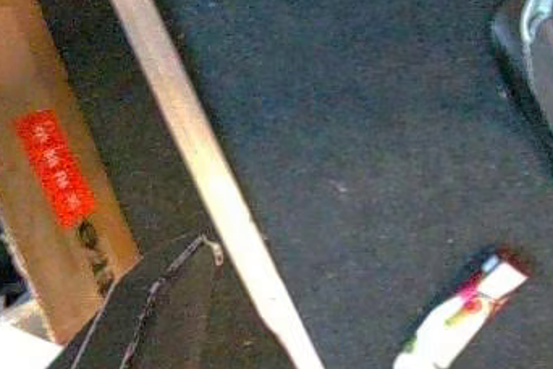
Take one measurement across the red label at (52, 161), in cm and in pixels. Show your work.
Physical span ≈ 9.1 cm
Endpoints: (31, 115), (80, 219)
Span in the image = √((80 - 31)² + (219 - 115)²) = 115 px
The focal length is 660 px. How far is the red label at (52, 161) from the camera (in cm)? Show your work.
Depth = focal length × physical span / span in the image = 660 × 9.1 / 115 = 52.2 cm
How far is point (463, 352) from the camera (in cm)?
64.4
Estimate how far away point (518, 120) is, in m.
0.599
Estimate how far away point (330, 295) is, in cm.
64.1
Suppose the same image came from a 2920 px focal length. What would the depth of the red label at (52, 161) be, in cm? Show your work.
Depth = focal length × physical span / span in the image = 2920 × 9.1 / 115 = 231.1 cm
